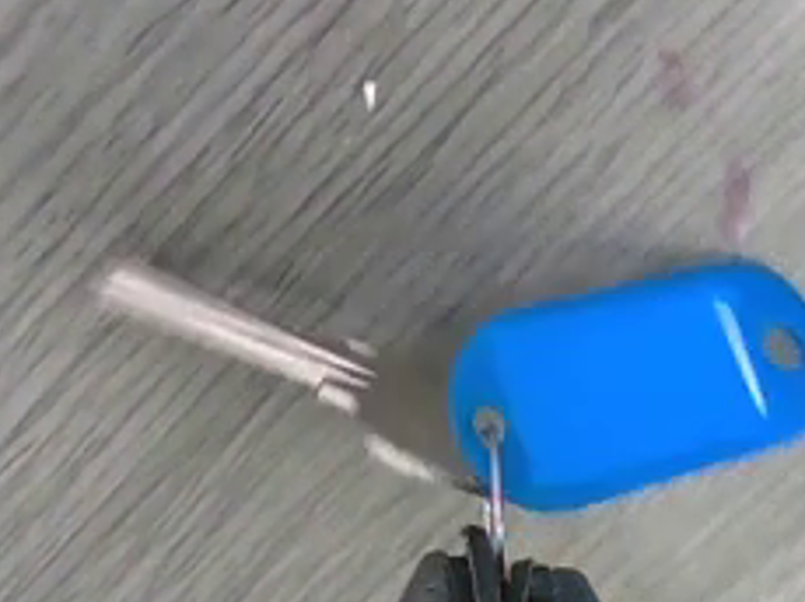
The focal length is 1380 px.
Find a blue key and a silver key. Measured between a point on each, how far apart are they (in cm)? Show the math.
Blue key: at (652, 383), depth ≈ 14.9 cm
Silver key: at (386, 386), depth ≈ 16.3 cm
Gap in the image plane ≈ 3.0 cm
Depth gap = 16.3 − 14.9 = 1.4 cm
Distance = √(gap in the image plane² + depth gap²) = √(3.0² + 1.4²) = 3.3 cm
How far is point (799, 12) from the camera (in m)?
0.15
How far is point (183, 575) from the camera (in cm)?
17.1
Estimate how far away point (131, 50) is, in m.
0.15
